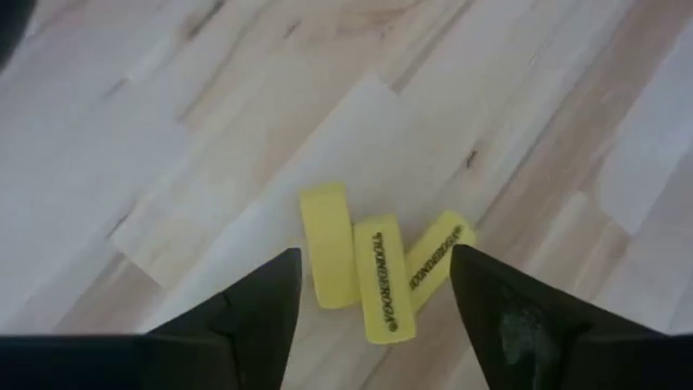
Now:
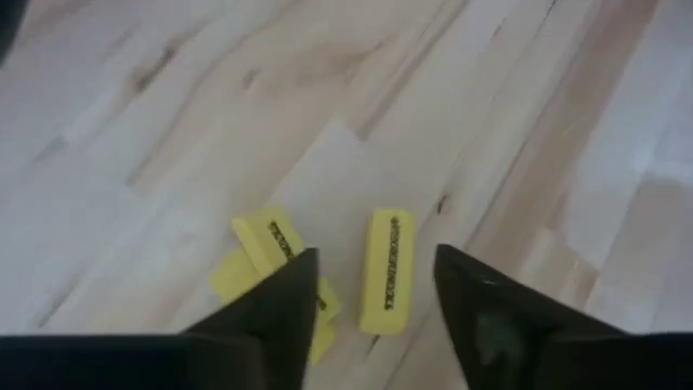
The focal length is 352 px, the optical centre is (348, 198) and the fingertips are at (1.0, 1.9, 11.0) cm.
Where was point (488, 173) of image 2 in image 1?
[521, 133]
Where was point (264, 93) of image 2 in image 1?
[304, 45]
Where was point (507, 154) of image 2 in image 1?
[541, 116]
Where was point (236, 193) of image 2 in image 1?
[273, 139]
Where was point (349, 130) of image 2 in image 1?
[382, 84]
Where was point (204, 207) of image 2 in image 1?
[243, 150]
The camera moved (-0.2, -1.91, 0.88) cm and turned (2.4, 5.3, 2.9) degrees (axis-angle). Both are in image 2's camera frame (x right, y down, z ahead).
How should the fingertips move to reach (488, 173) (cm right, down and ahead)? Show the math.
Match in image 1: (521, 133)
Lens distortion: small
Without the rotation = (521, 133) rotated by (-2.4, -5.3, -2.9) degrees = (478, 143)
Parallax in y = 143 - 173 = -30 px
Pixels from centre = 143 - 198 = -55 px
Depth = (focal length * move down - pixels from centre * move ahead) / parallax = (352 * (-1.91) - (-55) * 0.88) / (-30) = (-672.32 - (-48.4)) / (-30) = -623.92 / (-30) = 20.8 cm
Right of the camera = (x - centre x) * depth / focal length = (488 - 348) * 20.8 / 352 = 8.3 cm
Down from the camera = (y - centre y) * depth / focal length = (173 - 198) * 20.8 / 352 = -1.5 cm
Offset = (right, down, depth) - fingertips = (8.3, -1.5, 20.8) - (1.0, 1.9, 11.0) = (7.3, -3.4, 9.8) cm
Would closing now pinch that exact spot? no
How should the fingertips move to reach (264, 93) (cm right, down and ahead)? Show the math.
Match in image 1: (304, 45)
Lens distortion: small
Without the rotation = (304, 45) rotated by (-2.4, -5.3, -2.9) degrees = (264, 63)
Parallax in y = 63 - 93 = -30 px
Pixels from centre = 63 - 198 = -135 px
Depth = (focal length * move down - pixels from centre * move ahead) / parallax = (352 * (-1.91) - (-135) * 0.88) / (-30) = (-672.32 - (-118.8)) / (-30) = -553.52 / (-30) = 18.5 cm
Right of the camera = (x - centre x) * depth / focal length = (264 - 348) * 18.5 / 352 = -4.4 cm
Down from the camera = (y - centre y) * depth / focal length = (93 - 198) * 18.5 / 352 = -5.5 cm
Offset = (right, down, depth) - fingertips = (-4.4, -5.5, 18.5) - (1.0, 1.9, 11.0) = (-5.4, -7.4, 7.5) cm
Would closing now pinch that exact spot? no
